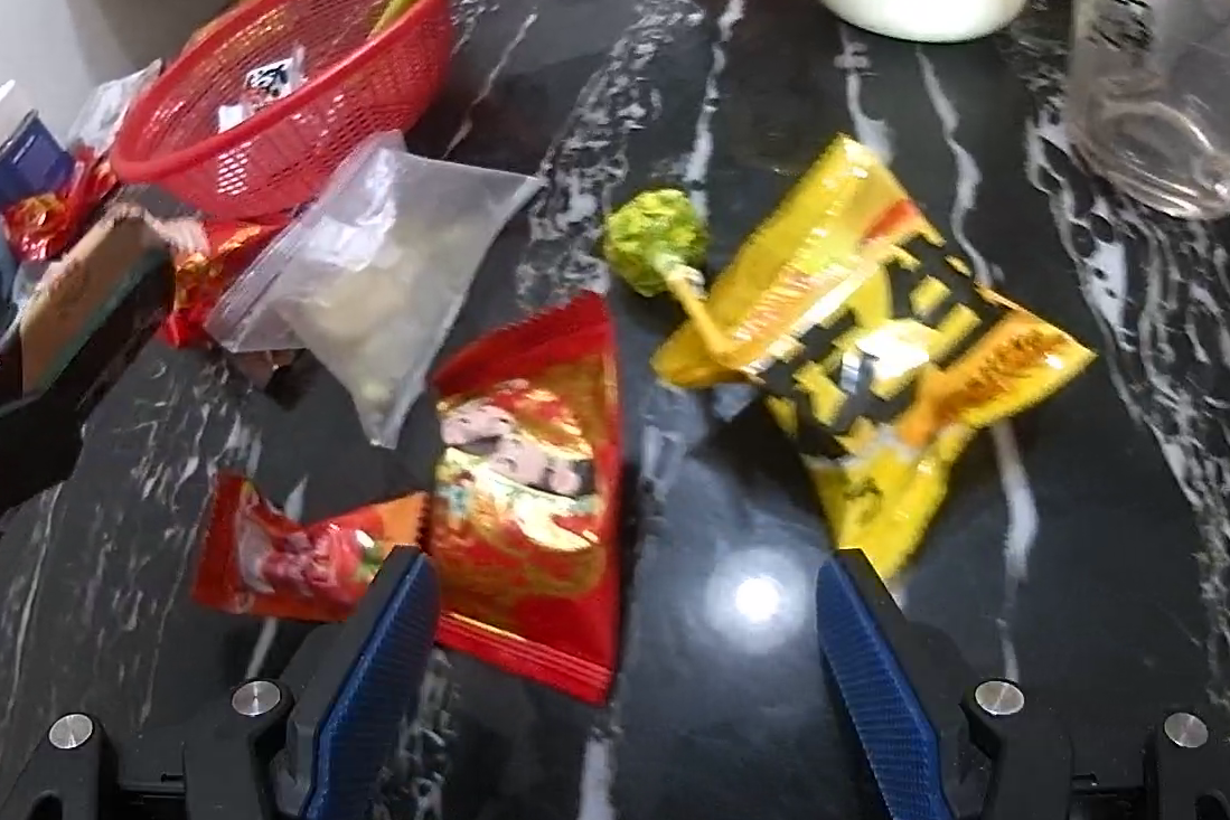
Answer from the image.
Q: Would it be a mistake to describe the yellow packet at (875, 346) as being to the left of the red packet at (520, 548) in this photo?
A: yes
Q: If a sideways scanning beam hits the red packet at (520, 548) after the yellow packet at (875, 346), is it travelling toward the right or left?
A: left
